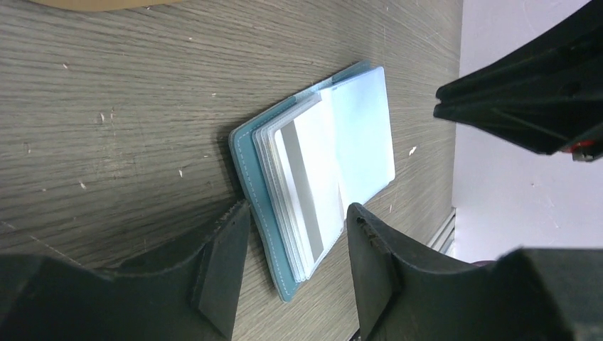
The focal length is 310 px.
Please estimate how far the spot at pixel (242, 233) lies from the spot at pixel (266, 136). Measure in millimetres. 45
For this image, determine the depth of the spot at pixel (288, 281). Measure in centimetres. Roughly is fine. 17
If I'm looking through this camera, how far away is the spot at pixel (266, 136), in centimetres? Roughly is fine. 14
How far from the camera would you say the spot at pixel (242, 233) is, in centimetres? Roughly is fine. 13
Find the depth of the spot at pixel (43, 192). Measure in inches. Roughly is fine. 3
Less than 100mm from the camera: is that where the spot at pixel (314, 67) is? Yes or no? No.
